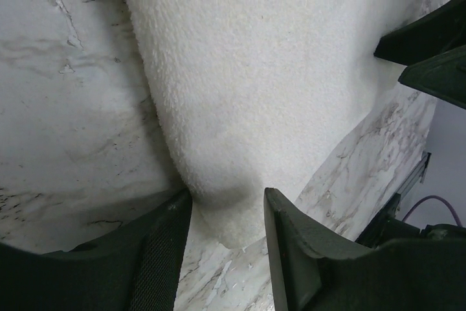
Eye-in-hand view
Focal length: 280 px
Relative to my fingers, the towel at pixel (268, 79) is on my right.
Looking down the gripper's axis, the fingertips are behind the towel at pixel (268, 79) by 46 mm.
